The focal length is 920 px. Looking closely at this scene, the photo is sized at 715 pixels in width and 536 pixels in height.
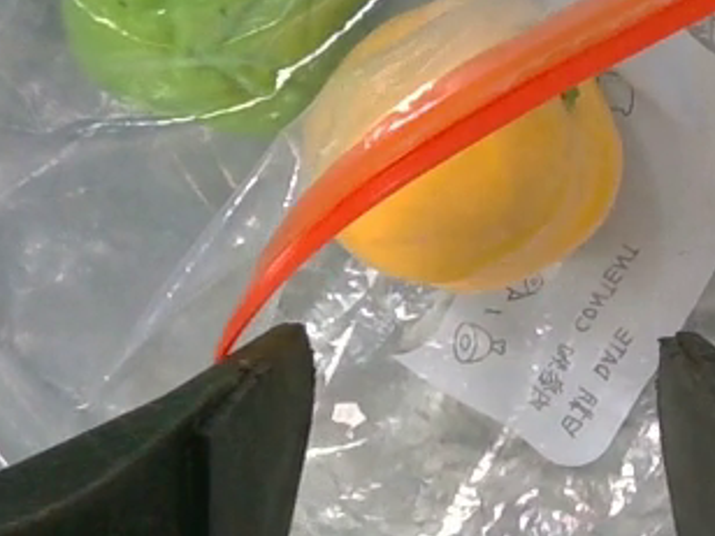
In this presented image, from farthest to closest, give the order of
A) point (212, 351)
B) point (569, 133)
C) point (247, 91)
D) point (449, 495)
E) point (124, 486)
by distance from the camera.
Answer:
point (212, 351)
point (449, 495)
point (247, 91)
point (569, 133)
point (124, 486)

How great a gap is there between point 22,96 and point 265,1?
106 mm

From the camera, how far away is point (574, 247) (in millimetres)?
194

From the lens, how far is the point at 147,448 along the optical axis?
98mm

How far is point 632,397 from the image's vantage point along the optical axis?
0.212 metres

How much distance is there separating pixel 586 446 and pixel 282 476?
0.111 metres

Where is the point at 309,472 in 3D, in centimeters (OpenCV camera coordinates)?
(-1.2, 5.3, 24.5)

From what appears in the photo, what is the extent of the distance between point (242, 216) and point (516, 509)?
0.338 feet

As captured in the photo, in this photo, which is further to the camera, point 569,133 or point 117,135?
point 117,135

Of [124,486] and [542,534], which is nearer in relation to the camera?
[124,486]

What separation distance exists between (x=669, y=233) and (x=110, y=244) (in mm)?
151

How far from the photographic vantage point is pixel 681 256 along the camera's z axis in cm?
20.5

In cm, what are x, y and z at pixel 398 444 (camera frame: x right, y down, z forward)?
(1.1, 4.5, 23.5)

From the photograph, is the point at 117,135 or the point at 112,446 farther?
the point at 117,135

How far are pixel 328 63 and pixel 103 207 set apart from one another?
9.1 cm

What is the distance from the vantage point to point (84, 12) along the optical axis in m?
0.208

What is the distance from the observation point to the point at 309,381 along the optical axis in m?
0.144

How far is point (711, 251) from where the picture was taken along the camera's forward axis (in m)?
0.202

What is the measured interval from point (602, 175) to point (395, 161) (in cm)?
5.9

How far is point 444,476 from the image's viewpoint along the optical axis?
0.231m

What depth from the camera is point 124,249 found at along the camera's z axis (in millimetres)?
262

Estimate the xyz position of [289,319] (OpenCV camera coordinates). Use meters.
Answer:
(-0.017, 0.013, 0.245)

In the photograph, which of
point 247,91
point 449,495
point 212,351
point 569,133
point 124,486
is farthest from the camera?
point 212,351
